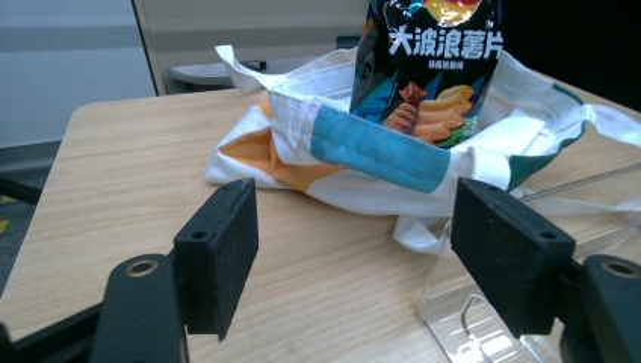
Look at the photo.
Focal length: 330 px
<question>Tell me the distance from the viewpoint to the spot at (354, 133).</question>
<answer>~21.7 centimeters</answer>
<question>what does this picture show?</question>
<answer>A dark bag of chips with Chinese text sits in a white, teal and orange cloth bag on a wooden table, with black gripper fingers in the foreground.</answer>
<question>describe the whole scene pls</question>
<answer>A light wood-look table holds a white cloth bag with teal and orange patches, and a dark chip bag with Chinese writing stands up out of it. A clear plastic container is at the lower right, partly behind the black gripper fingers. Behind the table there are pale panels on the left and a dark area at the upper right.</answer>
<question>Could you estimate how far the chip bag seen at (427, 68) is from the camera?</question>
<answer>~28.8 centimeters</answer>
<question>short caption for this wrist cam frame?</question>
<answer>Chip bag in a cloth tote</answer>
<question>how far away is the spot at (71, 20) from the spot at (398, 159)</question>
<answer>~134.8 centimeters</answer>
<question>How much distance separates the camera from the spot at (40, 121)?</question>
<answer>~123.6 centimeters</answer>
